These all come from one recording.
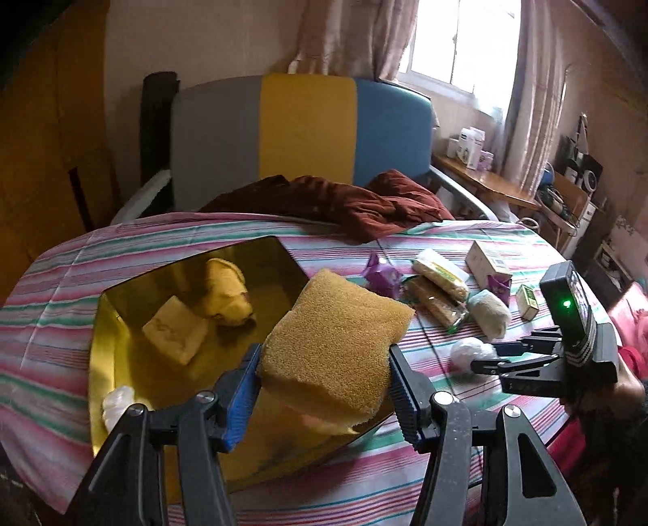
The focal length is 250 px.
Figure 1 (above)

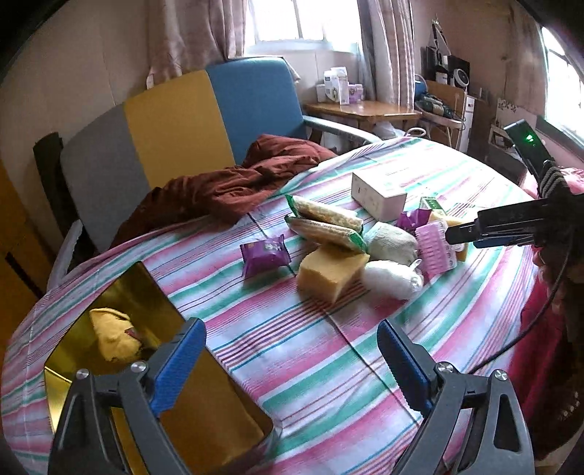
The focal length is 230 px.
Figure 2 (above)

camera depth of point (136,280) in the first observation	26.7 centimeters
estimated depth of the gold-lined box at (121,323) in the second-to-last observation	26.7 centimeters
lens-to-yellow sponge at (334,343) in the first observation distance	10.4 centimeters
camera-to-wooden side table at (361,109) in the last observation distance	94.1 centimeters
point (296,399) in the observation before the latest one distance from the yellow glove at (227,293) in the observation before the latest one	19.2 centimeters
